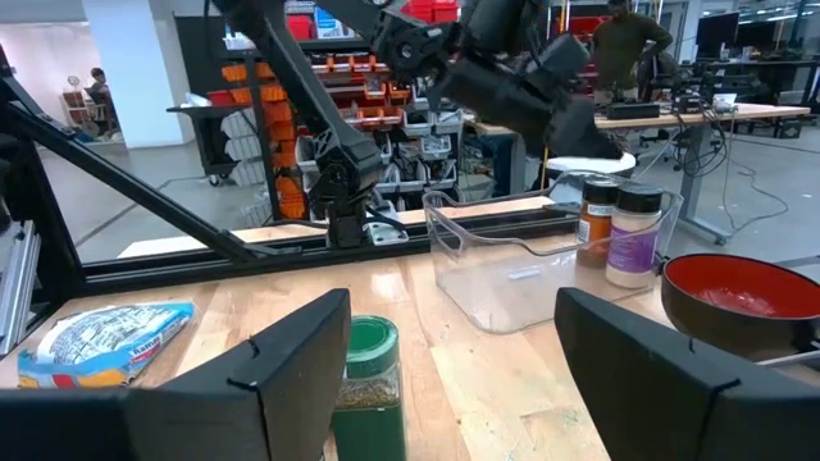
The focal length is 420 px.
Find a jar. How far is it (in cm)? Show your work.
Pixel: (636, 215)
Edges: (628, 287), (639, 184)
Size in the image = sqrt((639 - 628)^2 + (287 - 184)^2) = 104 px
True size ≈ 11.5 cm
Depth = focal length * true size / size in the image = 420 * 11.5 / 104 = 46.4 cm
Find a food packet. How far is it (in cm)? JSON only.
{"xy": [100, 343], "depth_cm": 36.0}
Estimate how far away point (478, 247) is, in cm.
38.0
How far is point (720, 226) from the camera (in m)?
2.629
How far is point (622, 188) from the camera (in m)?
0.445
